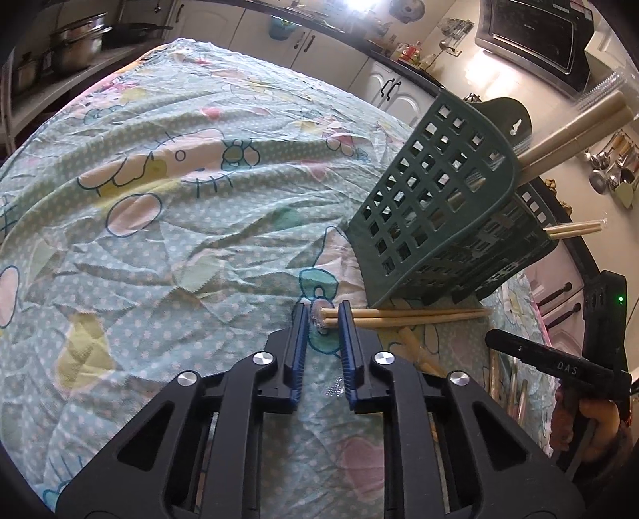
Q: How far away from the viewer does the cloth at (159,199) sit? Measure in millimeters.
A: 117 mm.
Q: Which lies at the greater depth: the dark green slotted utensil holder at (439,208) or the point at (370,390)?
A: The dark green slotted utensil holder at (439,208).
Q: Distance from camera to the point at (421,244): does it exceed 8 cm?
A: Yes.
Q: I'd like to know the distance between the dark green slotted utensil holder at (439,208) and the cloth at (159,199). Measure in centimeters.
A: 15.0 cm.
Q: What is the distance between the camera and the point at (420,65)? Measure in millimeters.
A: 1304 mm.
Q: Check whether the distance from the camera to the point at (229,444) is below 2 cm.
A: No.
